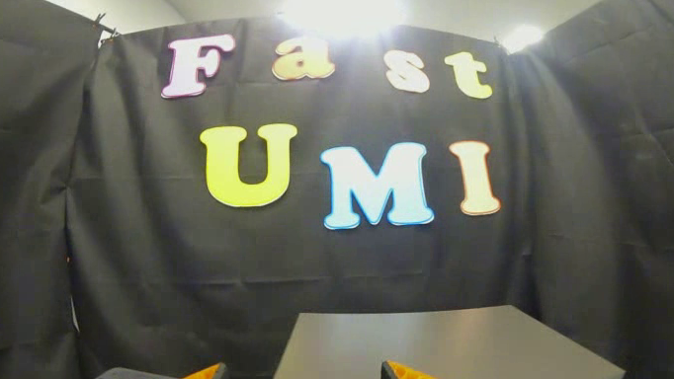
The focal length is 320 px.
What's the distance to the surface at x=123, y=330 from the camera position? ~74.8 cm
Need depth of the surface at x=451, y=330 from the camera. ~39.0 cm
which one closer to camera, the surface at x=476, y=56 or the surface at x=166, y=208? The surface at x=166, y=208
